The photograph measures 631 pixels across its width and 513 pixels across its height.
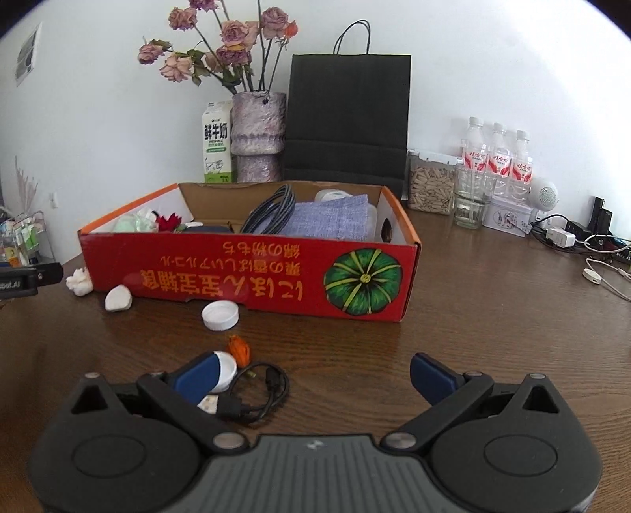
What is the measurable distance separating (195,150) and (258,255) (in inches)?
28.05

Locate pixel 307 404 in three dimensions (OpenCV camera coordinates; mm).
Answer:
(-6, 72, 167)

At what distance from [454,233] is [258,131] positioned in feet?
1.471

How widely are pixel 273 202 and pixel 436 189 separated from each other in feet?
1.263

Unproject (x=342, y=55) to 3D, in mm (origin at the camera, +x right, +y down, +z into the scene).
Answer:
(52, -469, 464)

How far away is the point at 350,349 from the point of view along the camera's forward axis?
0.693 ft

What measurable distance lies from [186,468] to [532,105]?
2.678 feet

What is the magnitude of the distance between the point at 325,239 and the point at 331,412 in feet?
0.379

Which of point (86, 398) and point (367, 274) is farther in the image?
point (367, 274)

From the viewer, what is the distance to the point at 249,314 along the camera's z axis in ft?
0.797

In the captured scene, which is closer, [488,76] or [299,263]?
[299,263]

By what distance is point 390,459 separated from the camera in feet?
0.161

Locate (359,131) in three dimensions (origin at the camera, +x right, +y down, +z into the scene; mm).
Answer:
(86, -305, 523)

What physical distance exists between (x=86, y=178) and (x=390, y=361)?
1336 mm

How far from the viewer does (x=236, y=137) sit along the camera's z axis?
582 millimetres

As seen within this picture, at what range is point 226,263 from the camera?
223 mm

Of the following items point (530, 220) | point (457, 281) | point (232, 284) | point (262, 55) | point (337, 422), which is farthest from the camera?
point (530, 220)

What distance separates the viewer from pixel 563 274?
0.346 m

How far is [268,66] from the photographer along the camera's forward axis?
0.528 meters

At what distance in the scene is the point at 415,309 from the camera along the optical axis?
0.260m

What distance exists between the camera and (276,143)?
0.590 m

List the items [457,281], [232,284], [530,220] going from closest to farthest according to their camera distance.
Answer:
[232,284] < [457,281] < [530,220]

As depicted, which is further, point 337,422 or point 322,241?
point 322,241
